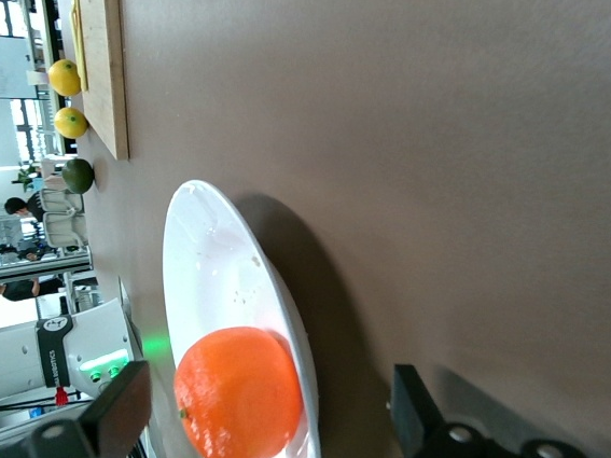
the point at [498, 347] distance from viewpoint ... 12.7 cm
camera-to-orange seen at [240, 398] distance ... 19.7 cm
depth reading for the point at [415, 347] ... 15.7 cm
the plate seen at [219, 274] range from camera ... 28.5 cm
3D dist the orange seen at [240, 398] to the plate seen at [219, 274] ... 10.5 cm
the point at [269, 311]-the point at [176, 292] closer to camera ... the point at [269, 311]
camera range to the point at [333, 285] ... 19.7 cm
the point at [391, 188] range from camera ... 15.5 cm
